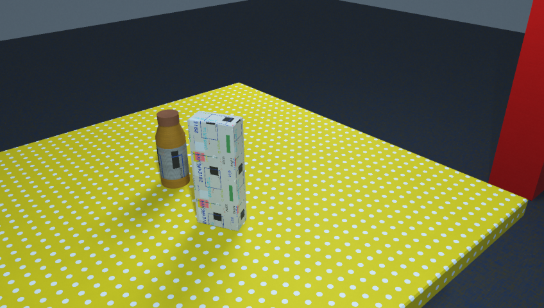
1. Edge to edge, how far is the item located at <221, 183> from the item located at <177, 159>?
75 millimeters
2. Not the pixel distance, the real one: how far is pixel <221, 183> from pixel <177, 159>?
124 millimeters
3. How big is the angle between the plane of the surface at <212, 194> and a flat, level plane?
90 deg
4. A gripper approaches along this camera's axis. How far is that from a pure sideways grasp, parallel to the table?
28 deg
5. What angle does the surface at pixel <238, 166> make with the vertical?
0 deg
